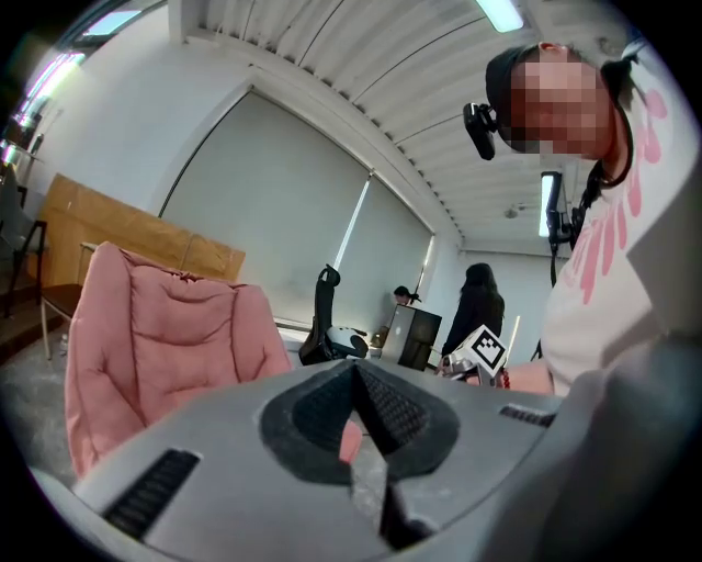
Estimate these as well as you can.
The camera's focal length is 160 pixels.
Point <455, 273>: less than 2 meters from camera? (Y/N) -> N
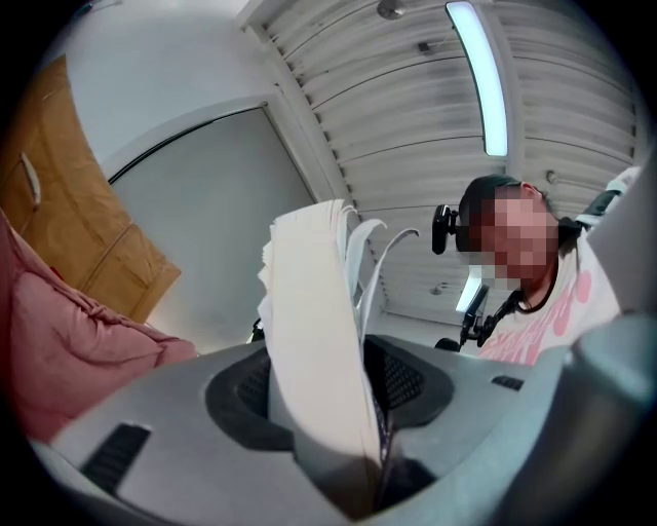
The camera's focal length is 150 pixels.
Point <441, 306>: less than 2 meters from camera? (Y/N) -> N
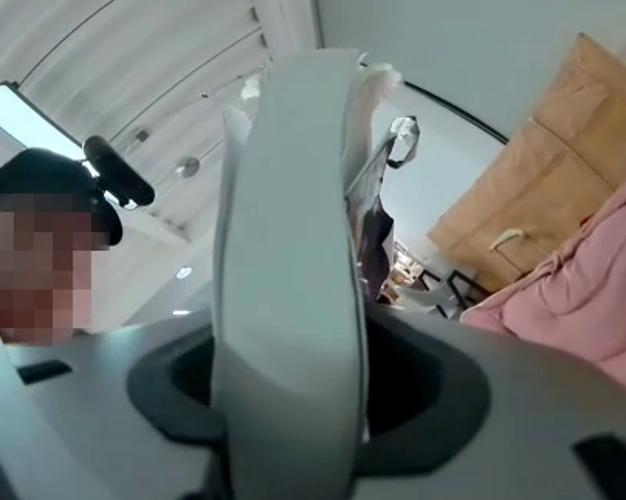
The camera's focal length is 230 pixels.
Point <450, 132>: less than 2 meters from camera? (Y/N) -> Y
